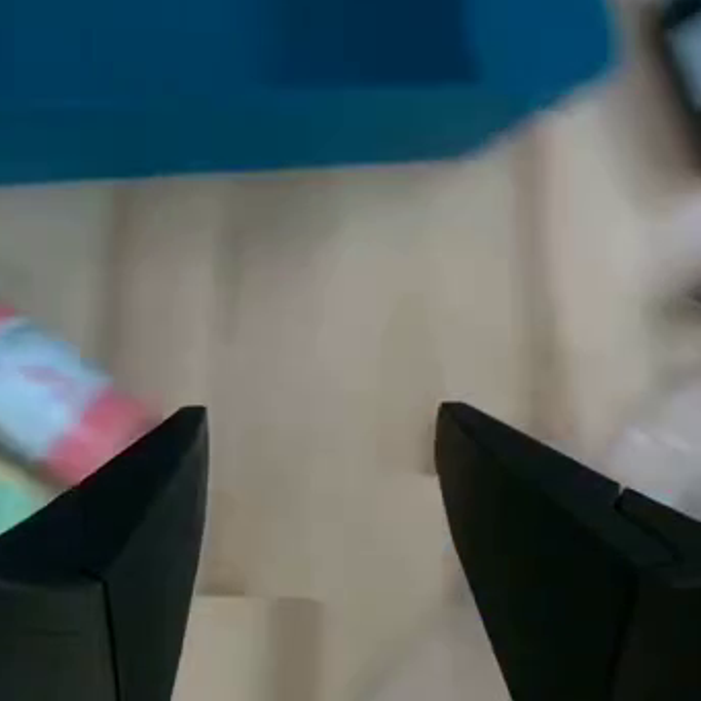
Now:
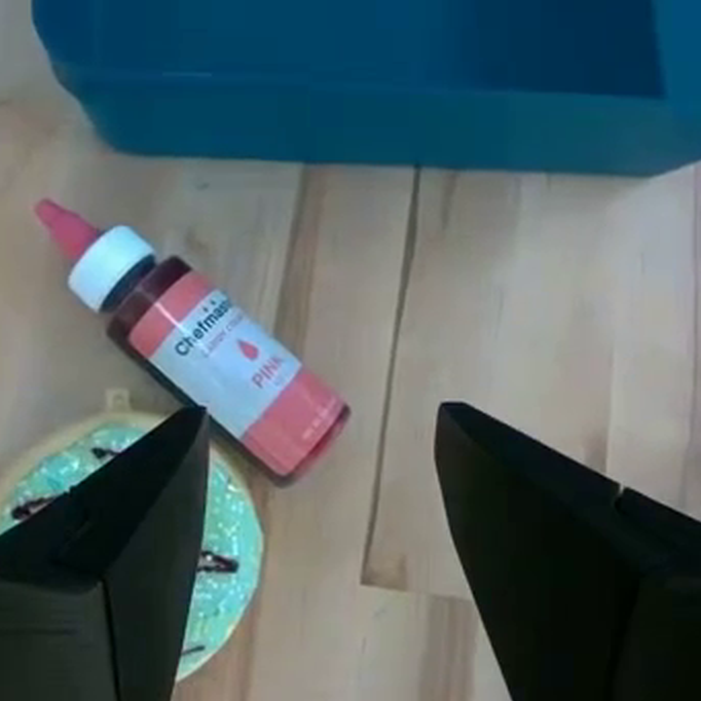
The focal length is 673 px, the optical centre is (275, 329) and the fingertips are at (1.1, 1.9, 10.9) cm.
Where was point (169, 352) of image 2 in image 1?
out of view
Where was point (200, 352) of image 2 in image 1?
out of view
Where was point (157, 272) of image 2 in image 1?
out of view
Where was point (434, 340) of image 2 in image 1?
[258, 340]
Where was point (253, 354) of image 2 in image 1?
[48, 376]
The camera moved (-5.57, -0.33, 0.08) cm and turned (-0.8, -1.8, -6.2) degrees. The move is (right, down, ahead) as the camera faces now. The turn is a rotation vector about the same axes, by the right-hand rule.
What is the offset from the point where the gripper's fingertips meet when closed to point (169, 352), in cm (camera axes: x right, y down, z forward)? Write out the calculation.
In image 1: out of view, so can't triangulate
Depth ≈ 19.9 cm
Right of the camera = (x - centre x) * depth / focal length = (169 - 275) * 19.9 / 673 = -3.1 cm
Down from the camera = (y - centre y) * depth / focal length = (352 - 329) * 19.9 / 673 = 0.7 cm
From the fingertips = (right, down, depth) - fingertips = (-3.1, 0.7, 19.9) - (1.1, 1.9, 10.9) = (-4.2, -1.2, 9.0) cm
Would the fingertips close on that exact spot? no
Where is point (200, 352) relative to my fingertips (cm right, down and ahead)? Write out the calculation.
In image 1: out of view, so can't triangulate
Depth ≈ 19.8 cm
Right of the camera = (x - centre x) * depth / focal length = (200 - 275) * 19.8 / 673 = -2.2 cm
Down from the camera = (y - centre y) * depth / focal length = (352 - 329) * 19.8 / 673 = 0.7 cm
From the fingertips = (right, down, depth) - fingertips = (-2.2, 0.7, 19.8) - (1.1, 1.9, 10.9) = (-3.3, -1.2, 8.9) cm
Would the fingertips close on that exact spot? no
